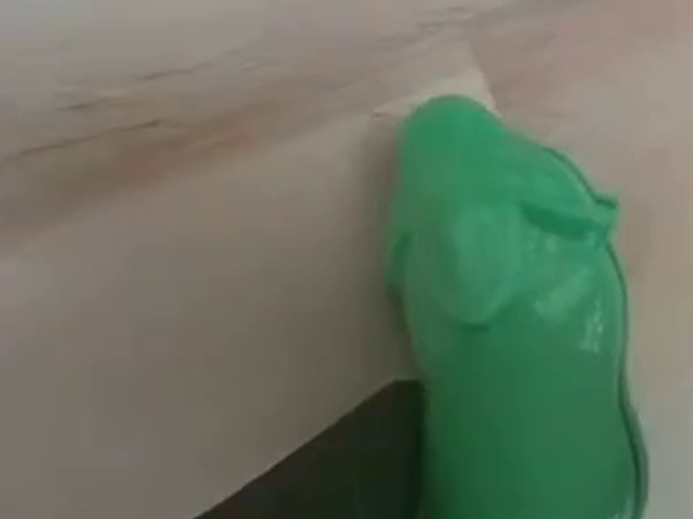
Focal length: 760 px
**Question:** depth from camera for pixel [250, 322]
No need to be exact.
**Answer:** Pixel [250, 322] sits about 4in away.

**Question:** distance pixel [604, 484] and pixel [271, 322]
No need to be exact.
**Answer:** My estimate is 2in.

**Question:** What depth does the camera see pixel [271, 322] at? No need to be exact.
**Answer:** The camera is 4in from pixel [271, 322].

**Question:** Determine the distance from pixel [452, 412] to pixel [327, 254]. No need to be exact.
**Answer:** roughly 1in

**Question:** Report the depth value at pixel [604, 484]. No need to be exact.
**Answer:** Roughly 4in from the viewpoint.

